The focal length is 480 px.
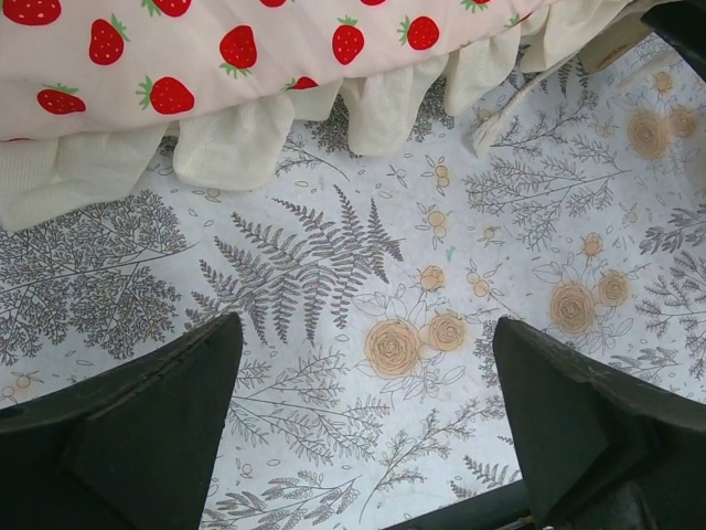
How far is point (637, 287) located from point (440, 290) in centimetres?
17.0

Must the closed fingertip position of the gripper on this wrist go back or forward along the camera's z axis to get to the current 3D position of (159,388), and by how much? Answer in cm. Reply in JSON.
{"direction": "back", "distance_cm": 5.5}

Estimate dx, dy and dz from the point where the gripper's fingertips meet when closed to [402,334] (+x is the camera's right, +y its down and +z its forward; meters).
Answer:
(0.029, 0.028, 0.180)

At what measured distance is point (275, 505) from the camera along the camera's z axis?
29.7cm

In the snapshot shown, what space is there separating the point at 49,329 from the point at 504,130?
0.342 metres

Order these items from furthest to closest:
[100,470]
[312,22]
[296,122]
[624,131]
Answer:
[624,131]
[296,122]
[312,22]
[100,470]

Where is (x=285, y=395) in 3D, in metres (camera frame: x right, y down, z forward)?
(-0.044, 0.085, 0.308)

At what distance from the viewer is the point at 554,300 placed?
355mm

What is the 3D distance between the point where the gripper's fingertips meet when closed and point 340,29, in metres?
0.142

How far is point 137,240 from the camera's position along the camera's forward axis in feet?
1.000

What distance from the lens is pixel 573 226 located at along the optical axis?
1.205 feet

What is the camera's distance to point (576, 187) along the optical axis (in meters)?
0.373

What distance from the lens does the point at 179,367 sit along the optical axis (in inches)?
4.07

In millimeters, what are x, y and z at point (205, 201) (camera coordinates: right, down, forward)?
(-96, -42, 316)

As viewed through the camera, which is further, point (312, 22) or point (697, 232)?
point (697, 232)

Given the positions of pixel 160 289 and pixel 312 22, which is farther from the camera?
pixel 160 289

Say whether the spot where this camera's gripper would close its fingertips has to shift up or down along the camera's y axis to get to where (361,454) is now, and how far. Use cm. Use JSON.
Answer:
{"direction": "down", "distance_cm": 10.5}

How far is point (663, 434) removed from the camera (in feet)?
0.204

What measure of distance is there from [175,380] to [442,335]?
0.835ft

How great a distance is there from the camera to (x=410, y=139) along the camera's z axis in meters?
0.351

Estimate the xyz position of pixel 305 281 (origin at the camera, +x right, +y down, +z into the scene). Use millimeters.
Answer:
(-32, 11, 321)

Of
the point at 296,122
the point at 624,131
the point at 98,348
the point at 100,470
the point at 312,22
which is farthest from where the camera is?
the point at 624,131

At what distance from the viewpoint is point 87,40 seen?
7.14 inches

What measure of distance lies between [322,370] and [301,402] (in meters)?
0.024

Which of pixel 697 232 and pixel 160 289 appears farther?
pixel 697 232

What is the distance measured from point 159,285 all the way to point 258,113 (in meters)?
0.127

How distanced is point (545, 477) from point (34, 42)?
0.683 feet
